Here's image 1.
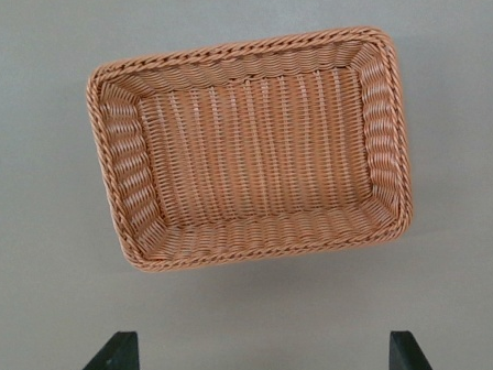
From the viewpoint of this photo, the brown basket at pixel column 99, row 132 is 48.9 centimeters away.
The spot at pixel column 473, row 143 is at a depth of 50.6 centimeters.
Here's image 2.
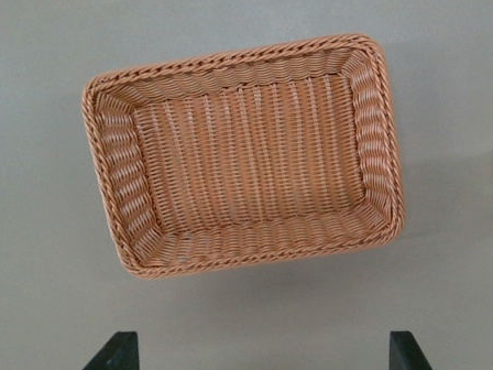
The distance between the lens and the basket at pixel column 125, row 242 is 51.8 centimeters.
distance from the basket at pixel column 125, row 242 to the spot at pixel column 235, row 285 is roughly 15.5 centimeters
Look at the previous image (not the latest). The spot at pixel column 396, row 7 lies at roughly 48.5 centimeters from the camera.
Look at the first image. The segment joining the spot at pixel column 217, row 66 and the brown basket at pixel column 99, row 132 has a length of 14.9 centimeters.
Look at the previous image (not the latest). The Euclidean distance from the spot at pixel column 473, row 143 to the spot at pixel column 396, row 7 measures 19.3 centimeters.
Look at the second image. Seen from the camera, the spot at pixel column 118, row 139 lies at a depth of 52.5 centimeters.
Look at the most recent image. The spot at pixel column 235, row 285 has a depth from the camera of 57.7 centimeters.
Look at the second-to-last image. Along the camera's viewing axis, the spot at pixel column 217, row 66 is 48.0 centimeters out.
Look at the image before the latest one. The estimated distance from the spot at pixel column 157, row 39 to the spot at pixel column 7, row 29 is 18.0 centimeters.
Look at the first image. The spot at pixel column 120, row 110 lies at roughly 51.4 centimeters from the camera.
